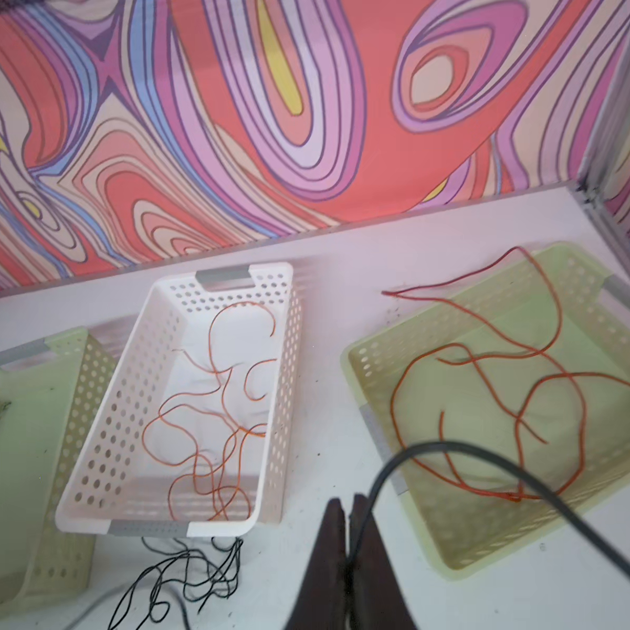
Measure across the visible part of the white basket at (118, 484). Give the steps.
True size ~ 30.3 cm
Edge pixels: (166, 536), (194, 274)
Apparent size = sqrt((194 - 166)**2 + (536 - 274)**2) = 263 px
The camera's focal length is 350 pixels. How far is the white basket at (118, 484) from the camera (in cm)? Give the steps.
Distance = focal length * true size / apparent size = 350 * 30.3 / 263 = 40.3 cm
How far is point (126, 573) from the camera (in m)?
0.376
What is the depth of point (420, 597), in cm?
31.8
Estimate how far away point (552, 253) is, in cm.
40.8
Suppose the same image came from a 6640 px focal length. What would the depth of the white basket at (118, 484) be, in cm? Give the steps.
Distance = focal length * true size / apparent size = 6640 * 30.3 / 263 = 765.0 cm
